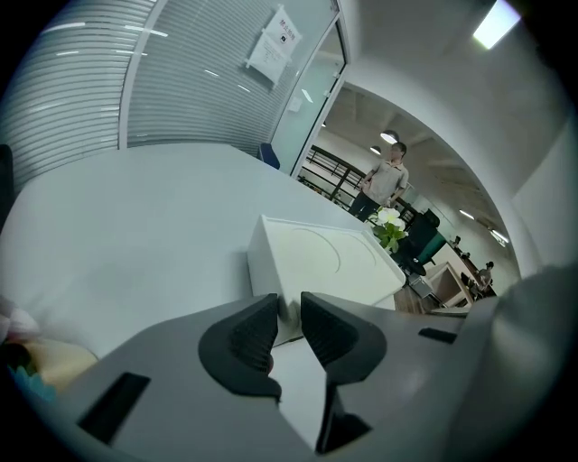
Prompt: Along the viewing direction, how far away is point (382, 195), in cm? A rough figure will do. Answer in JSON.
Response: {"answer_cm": 167}

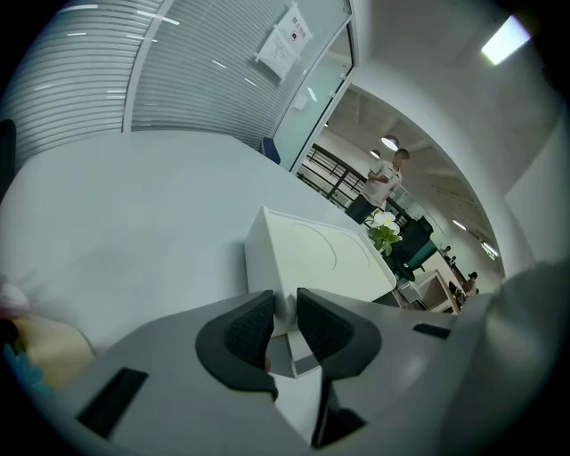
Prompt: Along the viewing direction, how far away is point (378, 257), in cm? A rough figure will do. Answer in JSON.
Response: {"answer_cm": 23}

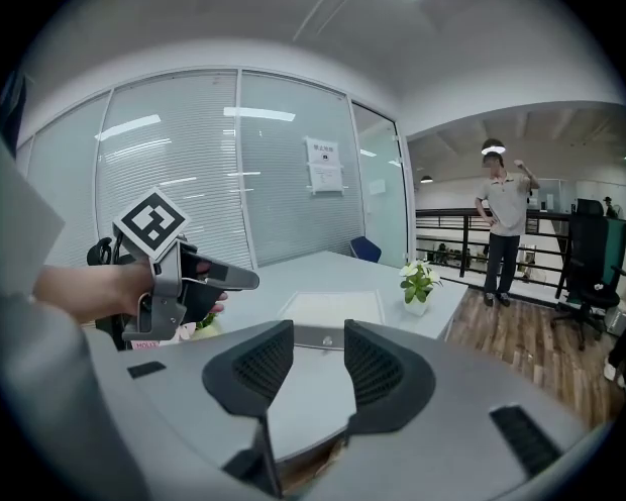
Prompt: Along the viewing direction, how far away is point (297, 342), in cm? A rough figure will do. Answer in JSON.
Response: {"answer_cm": 33}

